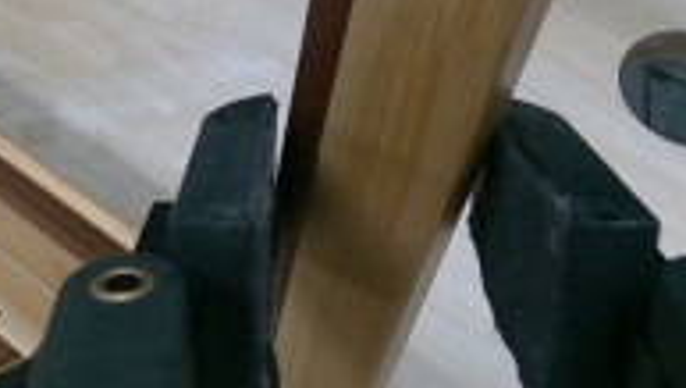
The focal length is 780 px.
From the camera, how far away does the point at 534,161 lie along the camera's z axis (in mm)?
83

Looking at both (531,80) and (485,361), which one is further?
(531,80)

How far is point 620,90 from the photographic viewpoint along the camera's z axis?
0.276m

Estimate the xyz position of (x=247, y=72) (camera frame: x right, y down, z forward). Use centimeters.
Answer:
(-3.6, -4.5, 28.3)

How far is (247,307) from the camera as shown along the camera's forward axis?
0.076 meters

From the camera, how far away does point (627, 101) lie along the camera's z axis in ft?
0.903

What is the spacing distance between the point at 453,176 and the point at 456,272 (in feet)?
0.554

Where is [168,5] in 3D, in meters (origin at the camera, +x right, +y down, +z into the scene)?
(-0.069, -0.075, 0.297)

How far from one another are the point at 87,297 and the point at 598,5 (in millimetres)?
268

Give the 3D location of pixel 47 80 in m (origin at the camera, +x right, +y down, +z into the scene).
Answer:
(-0.111, -0.043, 0.282)

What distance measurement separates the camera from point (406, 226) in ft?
0.293

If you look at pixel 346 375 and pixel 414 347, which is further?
pixel 414 347

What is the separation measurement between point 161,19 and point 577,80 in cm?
15.8

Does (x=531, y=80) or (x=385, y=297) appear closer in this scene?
(x=385, y=297)

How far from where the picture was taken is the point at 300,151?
9.0 cm

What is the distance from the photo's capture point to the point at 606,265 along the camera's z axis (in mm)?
75

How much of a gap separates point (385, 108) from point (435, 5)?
0.013m

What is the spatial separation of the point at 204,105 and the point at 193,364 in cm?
21.8

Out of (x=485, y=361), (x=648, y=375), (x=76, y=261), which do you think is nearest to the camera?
(x=648, y=375)

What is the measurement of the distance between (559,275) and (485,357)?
0.547ft

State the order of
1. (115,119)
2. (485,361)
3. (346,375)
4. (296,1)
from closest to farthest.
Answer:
(346,375), (485,361), (115,119), (296,1)

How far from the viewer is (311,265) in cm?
9.7

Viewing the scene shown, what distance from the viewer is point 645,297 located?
0.077m
